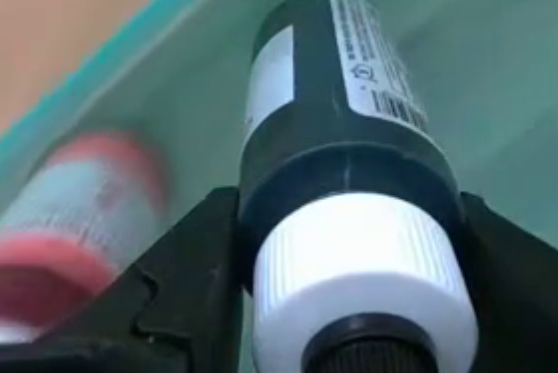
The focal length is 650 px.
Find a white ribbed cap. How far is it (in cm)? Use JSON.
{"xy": [355, 258], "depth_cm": 6.9}
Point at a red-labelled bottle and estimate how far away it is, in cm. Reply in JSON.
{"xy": [76, 228], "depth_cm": 12.6}
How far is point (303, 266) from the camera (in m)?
0.071
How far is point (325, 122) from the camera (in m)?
0.090
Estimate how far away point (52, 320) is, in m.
0.105
